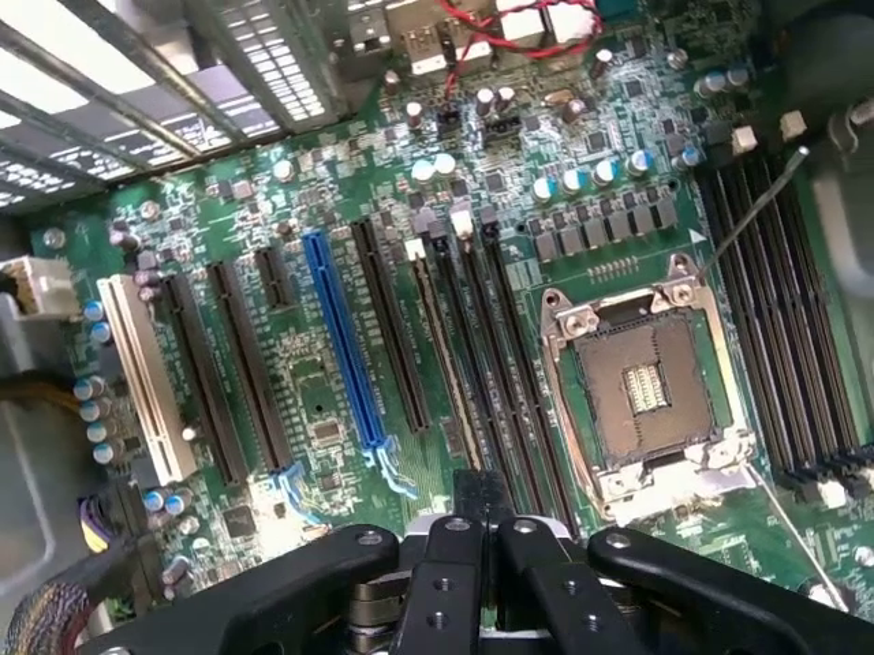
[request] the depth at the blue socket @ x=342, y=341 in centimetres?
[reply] around 21.5 centimetres
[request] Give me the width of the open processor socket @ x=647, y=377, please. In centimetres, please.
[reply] around 7.6 centimetres
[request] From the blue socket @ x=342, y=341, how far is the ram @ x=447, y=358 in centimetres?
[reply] around 4.3 centimetres
